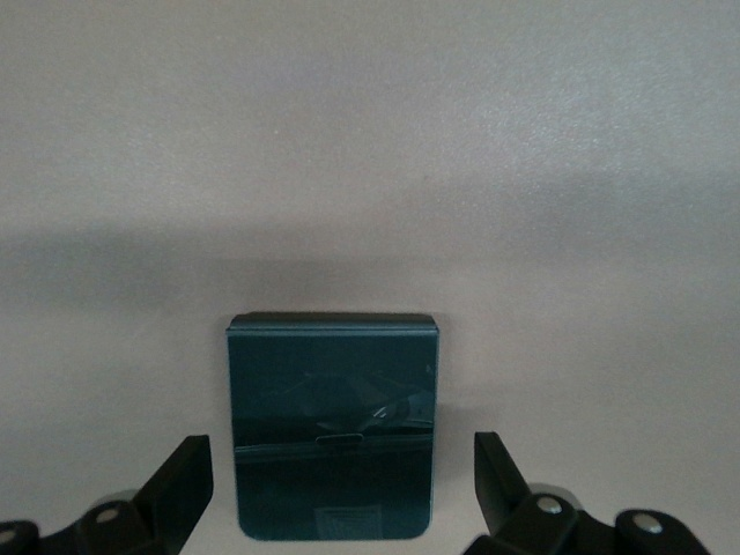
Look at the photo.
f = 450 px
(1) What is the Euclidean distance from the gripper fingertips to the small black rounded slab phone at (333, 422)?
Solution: 1.3 centimeters.
